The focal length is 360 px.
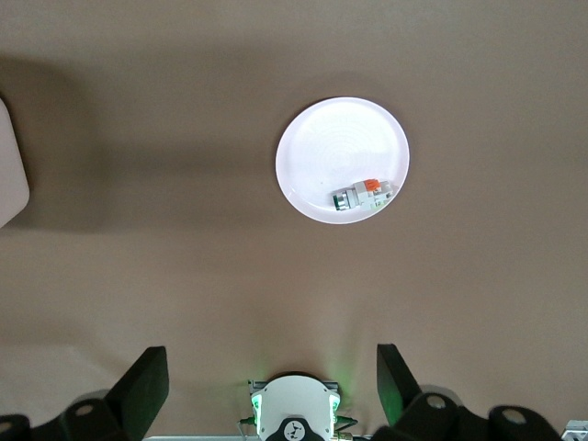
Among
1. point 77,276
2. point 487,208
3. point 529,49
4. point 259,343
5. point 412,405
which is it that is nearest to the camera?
point 412,405

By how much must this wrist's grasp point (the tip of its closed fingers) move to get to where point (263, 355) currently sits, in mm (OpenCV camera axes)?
(-55, 206, 545)

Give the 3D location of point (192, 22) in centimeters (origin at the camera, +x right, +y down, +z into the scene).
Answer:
(-12.6, -24.3, 42.9)

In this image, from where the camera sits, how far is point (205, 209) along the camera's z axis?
55.2 cm

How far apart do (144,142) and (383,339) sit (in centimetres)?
54.5

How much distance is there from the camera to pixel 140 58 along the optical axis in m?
0.448

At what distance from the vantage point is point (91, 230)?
1.866 ft

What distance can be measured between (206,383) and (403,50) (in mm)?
716

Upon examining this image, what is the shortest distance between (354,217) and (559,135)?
30.9 cm

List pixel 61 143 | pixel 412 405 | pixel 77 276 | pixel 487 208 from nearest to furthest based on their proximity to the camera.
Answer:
pixel 412 405 → pixel 61 143 → pixel 487 208 → pixel 77 276

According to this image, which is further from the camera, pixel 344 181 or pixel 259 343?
pixel 259 343

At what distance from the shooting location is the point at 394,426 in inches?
3.53

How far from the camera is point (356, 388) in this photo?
2.487 feet

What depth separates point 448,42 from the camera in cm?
43.9

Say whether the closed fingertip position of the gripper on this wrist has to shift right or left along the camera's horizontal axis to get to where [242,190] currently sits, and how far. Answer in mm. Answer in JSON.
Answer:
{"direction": "left", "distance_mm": 70}

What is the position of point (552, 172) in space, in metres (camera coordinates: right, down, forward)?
(0.379, -0.074, 0.521)

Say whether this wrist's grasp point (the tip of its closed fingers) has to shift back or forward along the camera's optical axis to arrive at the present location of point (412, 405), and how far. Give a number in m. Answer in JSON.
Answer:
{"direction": "back", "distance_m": 0.058}

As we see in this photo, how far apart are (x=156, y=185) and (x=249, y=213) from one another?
0.145m

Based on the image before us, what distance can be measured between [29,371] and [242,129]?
27.26 inches

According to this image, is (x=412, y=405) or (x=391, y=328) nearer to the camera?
(x=412, y=405)

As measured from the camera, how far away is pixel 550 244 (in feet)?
1.910

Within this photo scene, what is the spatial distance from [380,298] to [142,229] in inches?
16.63

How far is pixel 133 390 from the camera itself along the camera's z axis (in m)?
0.118

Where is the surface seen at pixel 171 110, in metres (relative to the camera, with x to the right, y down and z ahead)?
(-0.169, -0.151, 0.480)

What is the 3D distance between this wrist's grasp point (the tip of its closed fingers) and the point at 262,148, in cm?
38.1

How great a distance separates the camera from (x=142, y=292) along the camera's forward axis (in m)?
0.631

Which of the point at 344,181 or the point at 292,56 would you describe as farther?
the point at 344,181
